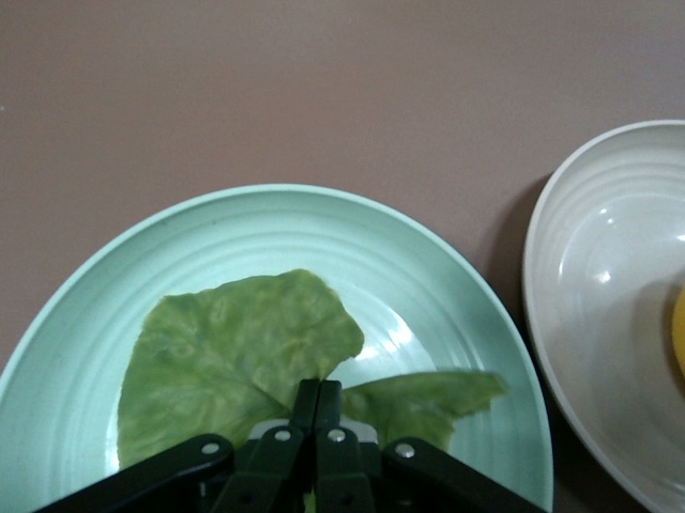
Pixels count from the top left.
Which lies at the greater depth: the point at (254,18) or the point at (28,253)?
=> point at (254,18)
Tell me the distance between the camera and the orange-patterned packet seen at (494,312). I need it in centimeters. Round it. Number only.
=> can't see any orange-patterned packet
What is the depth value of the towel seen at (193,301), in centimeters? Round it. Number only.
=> not in frame
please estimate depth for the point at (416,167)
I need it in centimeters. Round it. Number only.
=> 21
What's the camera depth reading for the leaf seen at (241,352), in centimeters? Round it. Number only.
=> 17
